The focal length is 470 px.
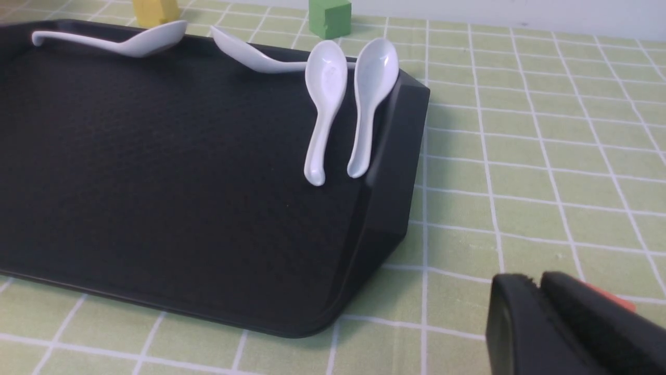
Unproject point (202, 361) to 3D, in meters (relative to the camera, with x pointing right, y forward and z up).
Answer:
(-0.064, 0.233, -0.084)

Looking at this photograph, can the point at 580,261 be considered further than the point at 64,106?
No

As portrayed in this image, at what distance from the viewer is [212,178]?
32.5 centimetres

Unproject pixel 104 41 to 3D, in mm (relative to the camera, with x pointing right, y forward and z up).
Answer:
(-203, 421, 133)

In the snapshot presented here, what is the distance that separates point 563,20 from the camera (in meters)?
0.53

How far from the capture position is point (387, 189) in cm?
29.3

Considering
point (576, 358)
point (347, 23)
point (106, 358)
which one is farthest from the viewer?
point (347, 23)

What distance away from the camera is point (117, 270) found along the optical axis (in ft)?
0.88

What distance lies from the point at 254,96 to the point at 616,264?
29.3cm

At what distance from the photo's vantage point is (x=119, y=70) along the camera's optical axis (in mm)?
417

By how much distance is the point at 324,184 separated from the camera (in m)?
0.33

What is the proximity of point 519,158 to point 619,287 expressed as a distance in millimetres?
120

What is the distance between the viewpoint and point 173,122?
1.209ft

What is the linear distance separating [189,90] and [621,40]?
1.530 feet

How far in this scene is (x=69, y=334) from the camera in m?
0.24

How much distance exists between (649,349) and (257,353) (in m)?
0.19

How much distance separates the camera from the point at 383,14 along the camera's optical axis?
542 millimetres

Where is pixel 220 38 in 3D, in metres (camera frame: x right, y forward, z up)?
(-0.096, 0.404, 0.131)

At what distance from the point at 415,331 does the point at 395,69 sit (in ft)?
0.78

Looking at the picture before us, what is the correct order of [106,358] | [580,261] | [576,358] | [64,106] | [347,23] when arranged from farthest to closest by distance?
[347,23]
[64,106]
[580,261]
[106,358]
[576,358]

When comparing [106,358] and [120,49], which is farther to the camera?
[120,49]

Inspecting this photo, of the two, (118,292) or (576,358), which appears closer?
(576,358)

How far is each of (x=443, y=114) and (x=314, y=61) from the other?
0.12m
